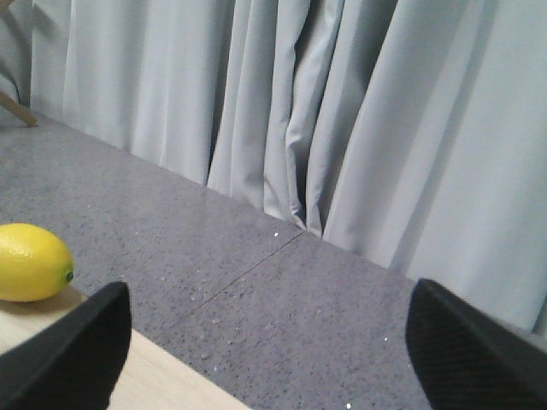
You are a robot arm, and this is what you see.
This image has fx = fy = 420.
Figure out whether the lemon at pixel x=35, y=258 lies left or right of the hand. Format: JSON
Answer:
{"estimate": "left"}
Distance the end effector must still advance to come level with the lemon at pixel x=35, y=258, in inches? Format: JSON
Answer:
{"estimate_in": 8.2}
